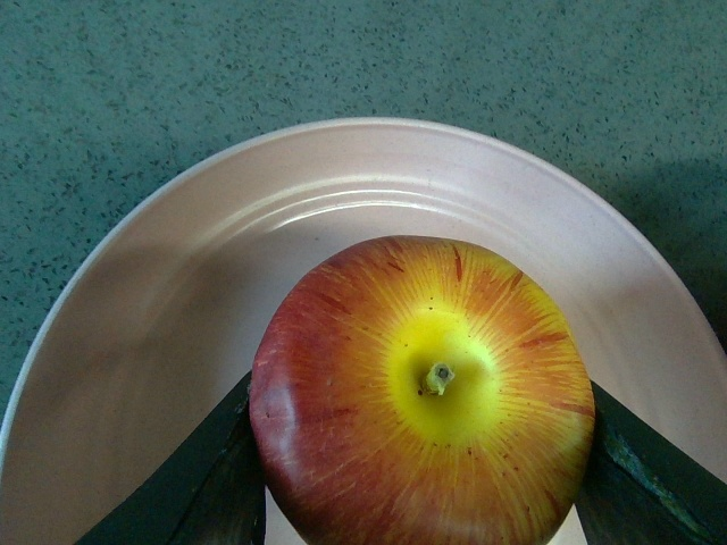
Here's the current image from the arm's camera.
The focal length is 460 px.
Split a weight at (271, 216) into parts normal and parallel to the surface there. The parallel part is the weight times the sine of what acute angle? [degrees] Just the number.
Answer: 36
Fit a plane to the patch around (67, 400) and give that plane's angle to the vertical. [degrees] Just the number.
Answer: 41
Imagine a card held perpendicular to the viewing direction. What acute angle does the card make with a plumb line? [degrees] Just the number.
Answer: 66
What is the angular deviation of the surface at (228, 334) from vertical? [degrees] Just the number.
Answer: 83
